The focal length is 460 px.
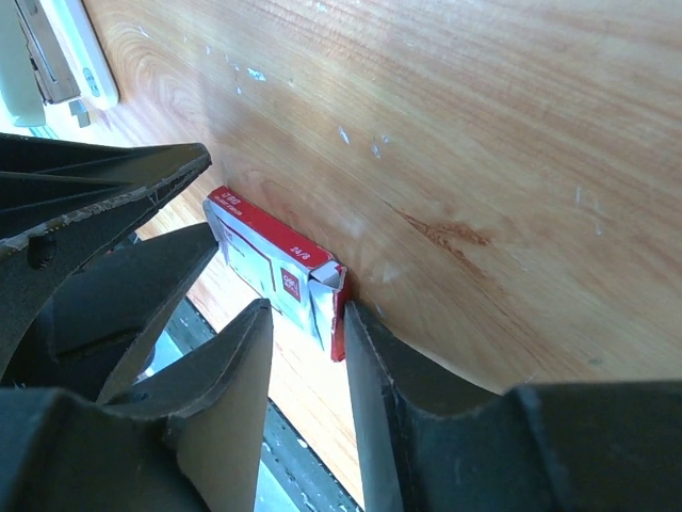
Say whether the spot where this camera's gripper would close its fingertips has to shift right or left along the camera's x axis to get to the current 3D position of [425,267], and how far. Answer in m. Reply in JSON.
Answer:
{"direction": "right", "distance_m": 0.036}

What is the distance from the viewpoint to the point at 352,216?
12.8 cm

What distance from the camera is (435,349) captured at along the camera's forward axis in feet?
0.422

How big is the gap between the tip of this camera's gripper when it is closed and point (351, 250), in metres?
0.029

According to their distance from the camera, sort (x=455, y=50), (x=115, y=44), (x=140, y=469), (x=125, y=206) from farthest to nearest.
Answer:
1. (x=115, y=44)
2. (x=125, y=206)
3. (x=455, y=50)
4. (x=140, y=469)

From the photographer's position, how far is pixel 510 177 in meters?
0.085

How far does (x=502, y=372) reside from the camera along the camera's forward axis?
0.112m

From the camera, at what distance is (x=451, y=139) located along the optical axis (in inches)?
3.59

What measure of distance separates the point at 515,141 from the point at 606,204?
1.8 cm

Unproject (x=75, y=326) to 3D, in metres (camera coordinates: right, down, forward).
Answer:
(-0.092, 0.025, 0.153)

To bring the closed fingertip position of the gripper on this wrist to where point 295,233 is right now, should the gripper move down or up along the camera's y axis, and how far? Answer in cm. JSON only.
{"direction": "up", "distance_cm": 2.5}

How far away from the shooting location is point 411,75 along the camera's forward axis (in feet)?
0.298

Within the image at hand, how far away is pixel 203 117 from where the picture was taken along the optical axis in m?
0.172

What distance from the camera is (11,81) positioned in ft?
0.663

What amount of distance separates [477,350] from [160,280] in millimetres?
116

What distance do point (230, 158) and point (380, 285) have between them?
0.079 m

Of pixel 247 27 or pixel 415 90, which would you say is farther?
pixel 247 27

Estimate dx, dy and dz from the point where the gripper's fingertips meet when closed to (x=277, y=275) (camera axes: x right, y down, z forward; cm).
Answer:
(-0.7, -1.0, 1.0)

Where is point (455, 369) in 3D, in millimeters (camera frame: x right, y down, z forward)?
(31, 31, 125)

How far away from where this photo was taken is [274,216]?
164 mm

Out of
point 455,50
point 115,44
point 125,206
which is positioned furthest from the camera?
point 115,44

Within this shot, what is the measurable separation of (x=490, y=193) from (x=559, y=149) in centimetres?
1.7

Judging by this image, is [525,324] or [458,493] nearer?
[458,493]

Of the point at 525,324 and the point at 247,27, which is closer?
the point at 525,324

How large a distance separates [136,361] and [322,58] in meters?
0.116

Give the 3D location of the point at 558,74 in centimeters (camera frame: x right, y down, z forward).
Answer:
(3.3, -2.8, 7.1)

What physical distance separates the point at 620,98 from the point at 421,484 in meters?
0.060
